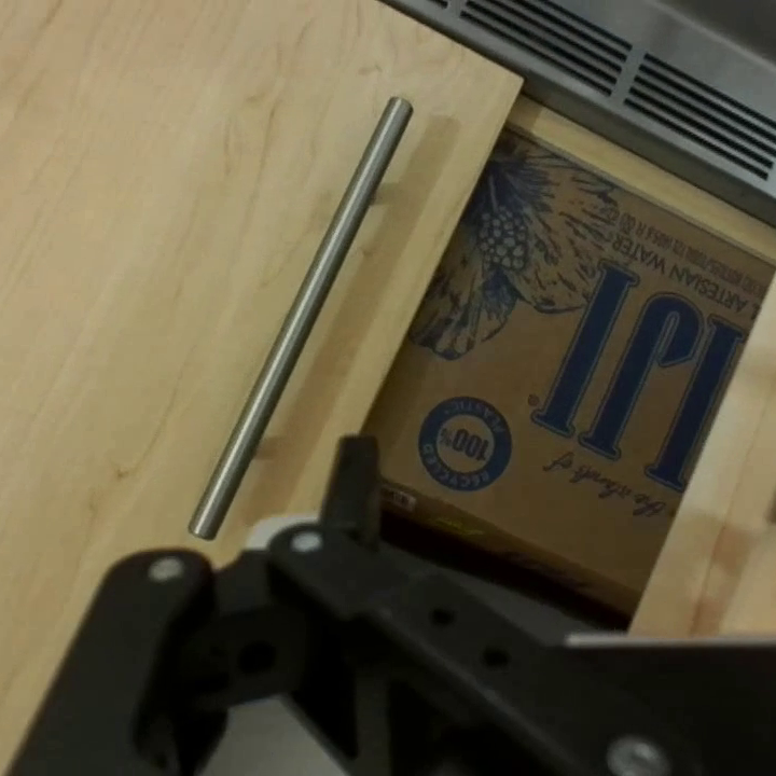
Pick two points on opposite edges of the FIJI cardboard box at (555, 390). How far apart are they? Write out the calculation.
Real size ≈ 19.7 cm
Edge pixels: (486, 549), (641, 193)
Size in the image = √((641 − 486)² + (549 − 193)²) = 388 px
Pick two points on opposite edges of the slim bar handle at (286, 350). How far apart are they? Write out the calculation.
Real size ≈ 19.6 cm
Edge pixels: (199, 536), (404, 100)
Size in the image = √((404 − 199)² + (536 − 100)²) = 482 px
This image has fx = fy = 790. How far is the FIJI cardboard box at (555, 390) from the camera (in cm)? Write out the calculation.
Distance from the camera = focal length × real size ÷ size in the image = 790 × 19.7 ÷ 388 = 40.1 cm
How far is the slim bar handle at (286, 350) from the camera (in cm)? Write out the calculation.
Distance from the camera = focal length × real size ÷ size in the image = 790 × 19.6 ÷ 482 = 32.1 cm
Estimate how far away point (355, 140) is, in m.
0.36
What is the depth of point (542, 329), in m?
0.39
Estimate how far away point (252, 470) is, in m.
0.34
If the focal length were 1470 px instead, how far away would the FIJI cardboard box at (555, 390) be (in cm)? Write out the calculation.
Distance from the camera = focal length × real size ÷ size in the image = 1470 × 19.7 ÷ 388 = 74.6 cm
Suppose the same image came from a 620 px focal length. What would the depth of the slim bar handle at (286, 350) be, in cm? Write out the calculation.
Distance from the camera = focal length × real size ÷ size in the image = 620 × 19.6 ÷ 482 = 25.2 cm
